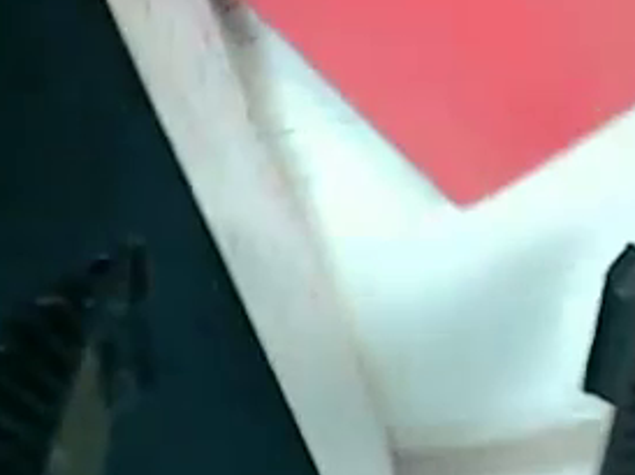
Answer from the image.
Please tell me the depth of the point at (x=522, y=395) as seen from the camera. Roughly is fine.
16 cm
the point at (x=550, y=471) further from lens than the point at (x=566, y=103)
Yes
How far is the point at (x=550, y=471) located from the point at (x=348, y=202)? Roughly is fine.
5 cm
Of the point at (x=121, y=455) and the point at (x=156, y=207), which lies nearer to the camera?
The point at (x=156, y=207)
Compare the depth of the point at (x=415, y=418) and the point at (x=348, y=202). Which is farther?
The point at (x=415, y=418)
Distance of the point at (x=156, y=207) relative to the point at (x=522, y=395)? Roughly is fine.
6 cm
